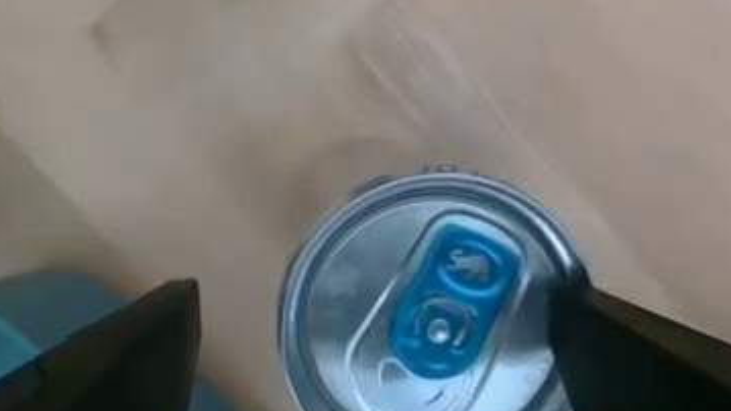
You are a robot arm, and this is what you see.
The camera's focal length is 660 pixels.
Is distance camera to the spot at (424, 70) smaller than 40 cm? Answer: Yep
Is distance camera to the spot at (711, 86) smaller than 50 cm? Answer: Yep
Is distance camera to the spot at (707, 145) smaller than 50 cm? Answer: Yep
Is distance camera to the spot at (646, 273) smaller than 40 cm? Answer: Yep
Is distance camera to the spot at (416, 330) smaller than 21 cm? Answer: Yep
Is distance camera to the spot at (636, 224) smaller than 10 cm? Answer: Nope
